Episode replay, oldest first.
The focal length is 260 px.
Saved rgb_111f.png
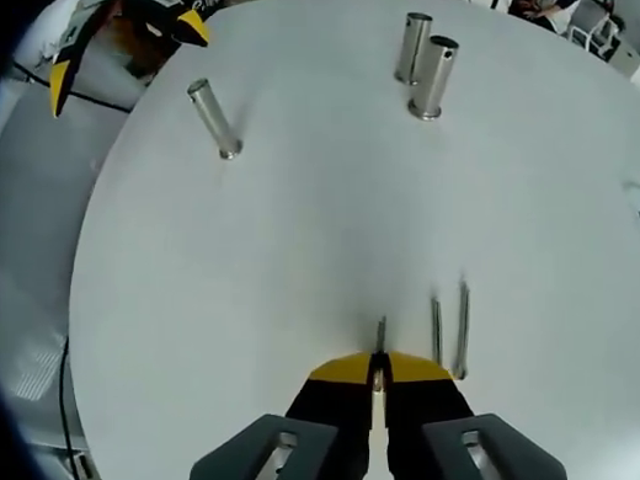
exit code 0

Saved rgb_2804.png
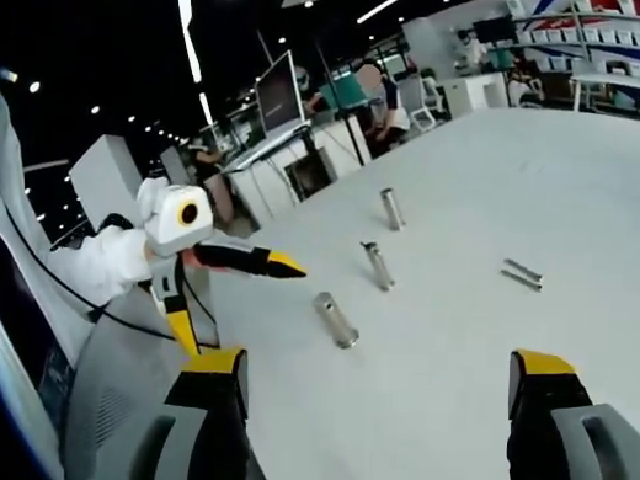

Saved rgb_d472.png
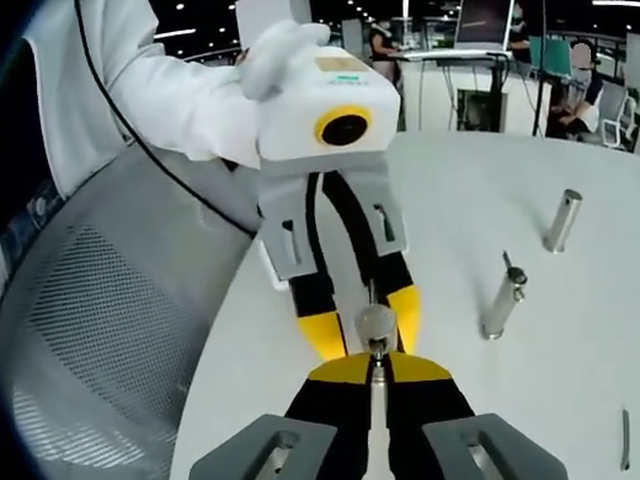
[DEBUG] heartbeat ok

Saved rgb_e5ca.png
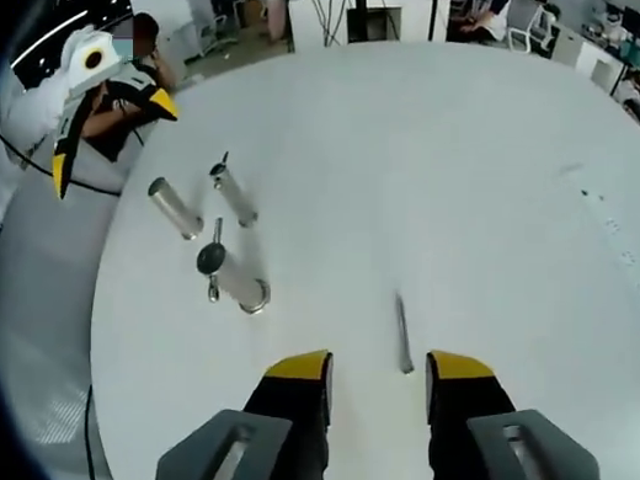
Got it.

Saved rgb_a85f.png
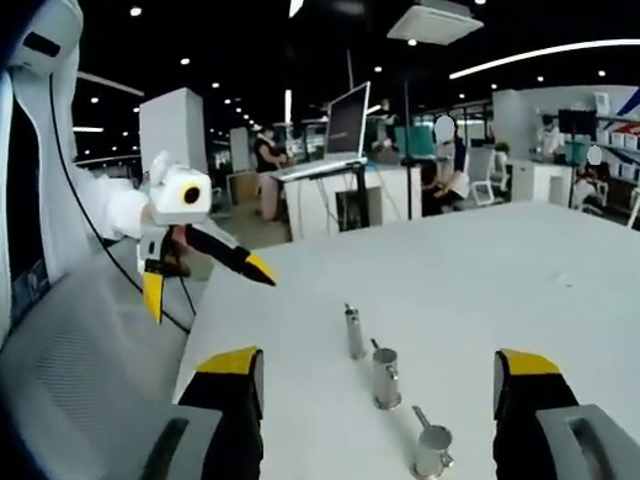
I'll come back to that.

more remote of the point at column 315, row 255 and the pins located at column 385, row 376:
The point at column 315, row 255.
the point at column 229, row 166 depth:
198.7 inches.
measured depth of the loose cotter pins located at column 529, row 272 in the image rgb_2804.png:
8.0 inches.
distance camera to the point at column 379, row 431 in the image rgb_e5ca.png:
5.0 inches.
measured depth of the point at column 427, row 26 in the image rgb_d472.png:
119.9 inches.
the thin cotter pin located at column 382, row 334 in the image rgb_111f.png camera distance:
4.9 inches.
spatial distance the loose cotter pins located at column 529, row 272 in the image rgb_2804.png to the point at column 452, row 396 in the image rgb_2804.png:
6.0 inches.
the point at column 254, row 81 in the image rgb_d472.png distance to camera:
4.3 inches.
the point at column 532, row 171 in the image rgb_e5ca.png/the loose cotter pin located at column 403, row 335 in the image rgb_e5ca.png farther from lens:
The point at column 532, row 171 in the image rgb_e5ca.png.
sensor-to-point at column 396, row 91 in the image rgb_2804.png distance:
82.5 inches.
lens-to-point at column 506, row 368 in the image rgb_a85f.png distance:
2.8 inches.
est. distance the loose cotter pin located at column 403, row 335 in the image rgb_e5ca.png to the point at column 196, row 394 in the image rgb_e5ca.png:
6.2 inches.
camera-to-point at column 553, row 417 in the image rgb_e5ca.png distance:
3.7 inches.
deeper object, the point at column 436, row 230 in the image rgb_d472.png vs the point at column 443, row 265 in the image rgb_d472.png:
The point at column 436, row 230 in the image rgb_d472.png.
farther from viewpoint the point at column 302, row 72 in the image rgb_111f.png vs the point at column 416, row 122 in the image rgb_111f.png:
The point at column 302, row 72 in the image rgb_111f.png.
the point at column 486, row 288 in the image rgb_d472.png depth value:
7.0 inches.
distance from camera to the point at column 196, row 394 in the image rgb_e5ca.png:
6.1 inches.
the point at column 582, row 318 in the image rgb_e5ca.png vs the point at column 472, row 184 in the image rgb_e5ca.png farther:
The point at column 472, row 184 in the image rgb_e5ca.png.
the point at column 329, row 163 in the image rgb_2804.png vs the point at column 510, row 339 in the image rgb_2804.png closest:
The point at column 510, row 339 in the image rgb_2804.png.
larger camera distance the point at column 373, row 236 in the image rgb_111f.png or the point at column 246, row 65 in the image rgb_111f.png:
The point at column 246, row 65 in the image rgb_111f.png.
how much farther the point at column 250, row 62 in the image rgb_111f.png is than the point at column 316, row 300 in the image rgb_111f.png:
3.6 inches.
